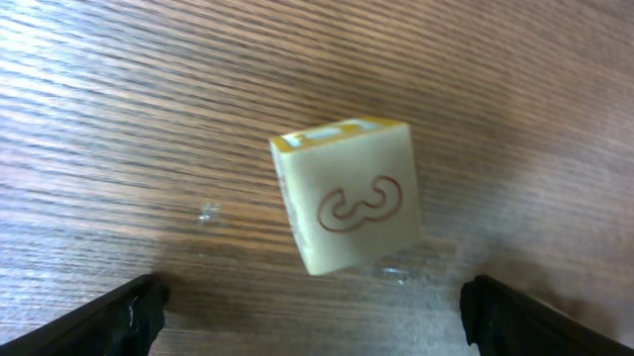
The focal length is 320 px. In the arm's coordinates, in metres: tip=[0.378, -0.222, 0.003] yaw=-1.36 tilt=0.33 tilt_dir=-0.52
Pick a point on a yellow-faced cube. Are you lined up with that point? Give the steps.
Yellow-faced cube: pixel (344, 161)
Spot straight below the gripper: (306, 270)
Offset right in the picture ≈ 0.003 m
Offset up in the picture ≈ 0.042 m
Picture right, in the arm's axes = (cos(yaw), sin(yaw)) = (cos(-1.36), sin(-1.36)) = (0.209, -0.978)
Picture up, in the arm's axes = (-sin(yaw), cos(yaw)) = (0.978, 0.209)
Move = offset right * picture right + offset up * picture up = 0.003 * (0.209, -0.978) + 0.042 * (0.978, 0.209) = (0.042, 0.006) m
Target = tip + move = (0.378, -0.222) + (0.042, 0.006) = (0.420, -0.216) m
Length of the move = sqrt(0.042^2 + 0.006^2) = 0.042 m
Lined up (within 0.02 m)? 0.042 >= 0.02, so no
